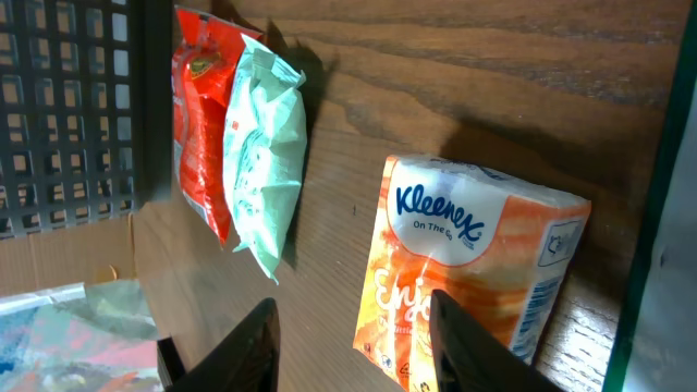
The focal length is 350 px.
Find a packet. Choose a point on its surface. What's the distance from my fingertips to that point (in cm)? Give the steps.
Where the fingertips would meet: pixel (344, 324), depth ≈ 9.5 cm
Packet: pixel (477, 232), depth ≈ 8.8 cm
Ahead = object depth - fingertip depth = 8.8 - 9.5 = -0.7 cm
Right of the fingertips ≈ 3.3 cm
Down from the fingertips ≈ -2.5 cm
Distance = √(ahead² + right² + down²) = √((-0.7)² + 3.3² + (-2.5)²) = 4.2 cm
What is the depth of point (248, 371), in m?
0.07
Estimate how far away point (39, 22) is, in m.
0.33
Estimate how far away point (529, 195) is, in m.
0.08
